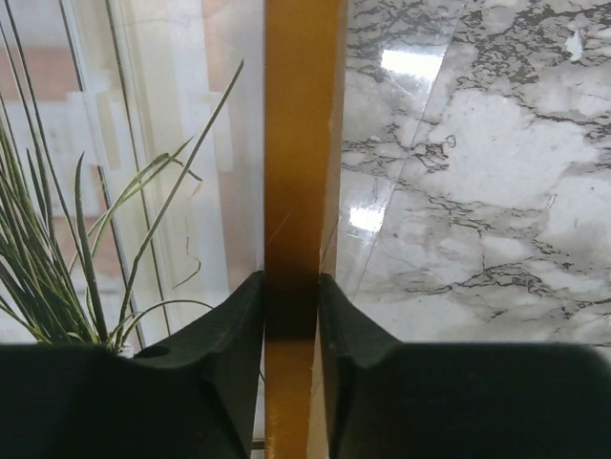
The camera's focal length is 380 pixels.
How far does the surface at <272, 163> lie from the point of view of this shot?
10.8 centimetres
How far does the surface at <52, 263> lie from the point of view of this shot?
14.7 centimetres
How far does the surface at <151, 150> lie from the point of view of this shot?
13.5 centimetres
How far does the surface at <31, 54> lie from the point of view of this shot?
11.8 centimetres
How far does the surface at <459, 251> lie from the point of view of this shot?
16.0 centimetres
